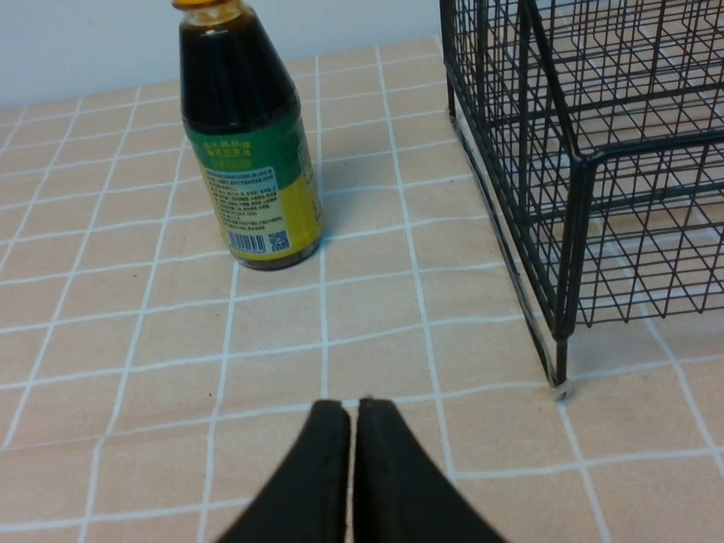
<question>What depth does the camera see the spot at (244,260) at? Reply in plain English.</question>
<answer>The spot at (244,260) has a depth from the camera of 36.2 cm.</answer>
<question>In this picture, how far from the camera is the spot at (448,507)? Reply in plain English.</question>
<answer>Looking through the camera, the spot at (448,507) is about 8.1 cm away.</answer>
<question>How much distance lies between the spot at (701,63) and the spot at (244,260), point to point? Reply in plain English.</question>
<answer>The spot at (701,63) and the spot at (244,260) are 33.4 cm apart.</answer>
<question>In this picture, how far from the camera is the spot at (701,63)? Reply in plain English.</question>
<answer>From where the picture was taken, the spot at (701,63) is about 46.6 cm away.</answer>
